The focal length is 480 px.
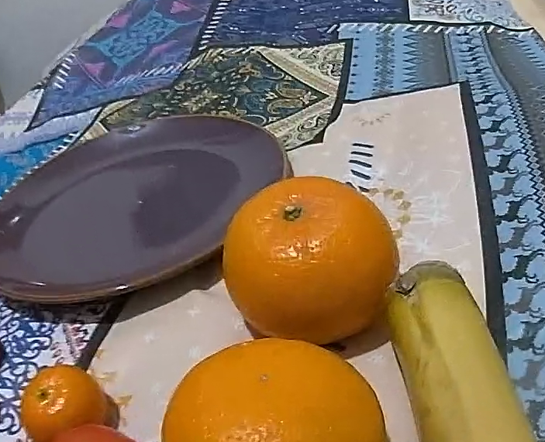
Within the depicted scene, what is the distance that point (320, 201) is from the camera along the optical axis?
0.174 metres

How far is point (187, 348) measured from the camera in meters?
0.188

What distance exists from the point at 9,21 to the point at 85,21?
0.281 meters

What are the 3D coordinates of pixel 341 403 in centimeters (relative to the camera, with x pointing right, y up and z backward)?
(1.8, -4.6, -11.6)

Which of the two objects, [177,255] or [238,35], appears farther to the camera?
[238,35]

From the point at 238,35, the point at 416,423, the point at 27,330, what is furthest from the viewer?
the point at 238,35

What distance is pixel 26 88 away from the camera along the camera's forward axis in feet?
5.011

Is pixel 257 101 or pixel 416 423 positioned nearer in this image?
pixel 416 423

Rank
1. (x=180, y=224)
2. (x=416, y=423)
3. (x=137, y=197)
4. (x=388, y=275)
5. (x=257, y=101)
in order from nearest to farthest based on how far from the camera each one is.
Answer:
(x=416, y=423)
(x=388, y=275)
(x=180, y=224)
(x=137, y=197)
(x=257, y=101)

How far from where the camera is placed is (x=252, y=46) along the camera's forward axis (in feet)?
1.462

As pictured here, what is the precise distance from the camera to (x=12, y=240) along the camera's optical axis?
0.267 meters

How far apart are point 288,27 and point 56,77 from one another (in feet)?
0.948

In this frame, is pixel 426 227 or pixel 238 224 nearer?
pixel 238 224

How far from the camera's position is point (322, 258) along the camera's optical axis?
0.524 feet

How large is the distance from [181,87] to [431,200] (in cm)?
29.0

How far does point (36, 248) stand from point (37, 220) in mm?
32

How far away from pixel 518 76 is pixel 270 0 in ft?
1.026

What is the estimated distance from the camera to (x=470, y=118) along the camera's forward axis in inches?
9.88

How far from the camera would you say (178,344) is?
191 millimetres

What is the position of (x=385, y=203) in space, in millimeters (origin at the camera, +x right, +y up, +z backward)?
(56, 10, -235)

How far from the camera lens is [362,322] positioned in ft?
0.548

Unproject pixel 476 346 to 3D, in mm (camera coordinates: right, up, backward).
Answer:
(62, -35, -132)

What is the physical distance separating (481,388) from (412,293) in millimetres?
43
